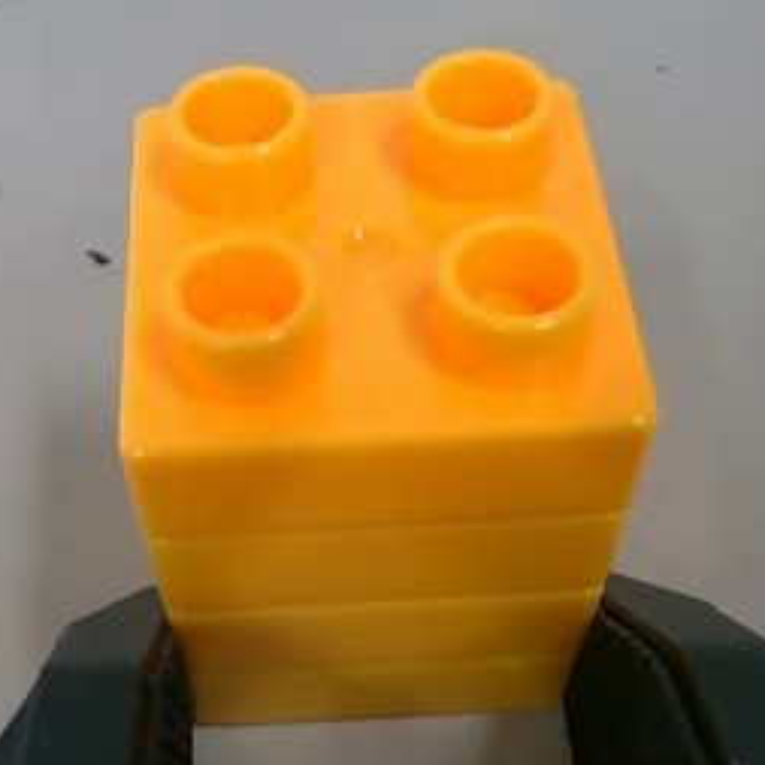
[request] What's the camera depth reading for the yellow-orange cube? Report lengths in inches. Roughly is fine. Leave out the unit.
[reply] 3
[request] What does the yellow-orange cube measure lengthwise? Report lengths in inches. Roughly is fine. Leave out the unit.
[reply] 2
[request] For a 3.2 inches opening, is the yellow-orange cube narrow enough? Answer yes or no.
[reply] Yes.
